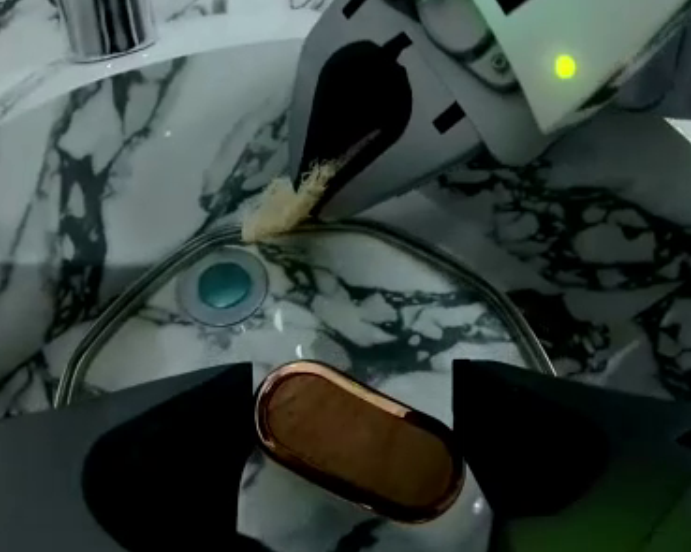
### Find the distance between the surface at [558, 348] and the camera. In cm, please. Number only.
20.3

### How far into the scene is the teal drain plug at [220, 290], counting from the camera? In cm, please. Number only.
18.3

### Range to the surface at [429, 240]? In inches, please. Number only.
9.3

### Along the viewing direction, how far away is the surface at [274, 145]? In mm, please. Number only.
187

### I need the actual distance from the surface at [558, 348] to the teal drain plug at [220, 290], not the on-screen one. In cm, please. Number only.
26.7

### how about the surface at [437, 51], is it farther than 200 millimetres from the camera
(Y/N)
N

